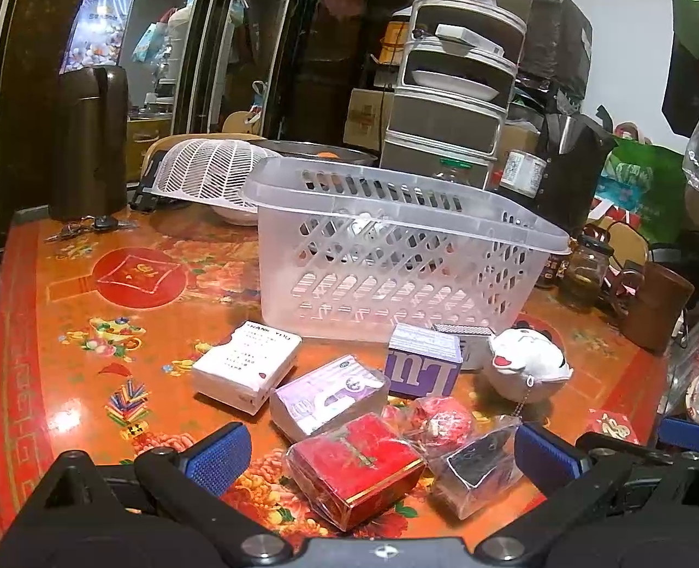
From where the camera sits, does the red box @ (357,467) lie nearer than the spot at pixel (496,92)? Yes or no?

Yes

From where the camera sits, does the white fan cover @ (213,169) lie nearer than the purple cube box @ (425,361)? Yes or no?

No

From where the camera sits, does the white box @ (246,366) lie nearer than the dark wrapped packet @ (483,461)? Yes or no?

No

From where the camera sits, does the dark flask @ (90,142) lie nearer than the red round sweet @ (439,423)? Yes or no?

No

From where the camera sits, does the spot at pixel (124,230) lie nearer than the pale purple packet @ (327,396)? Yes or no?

No

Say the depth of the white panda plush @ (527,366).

Its depth is about 27.0 centimeters.

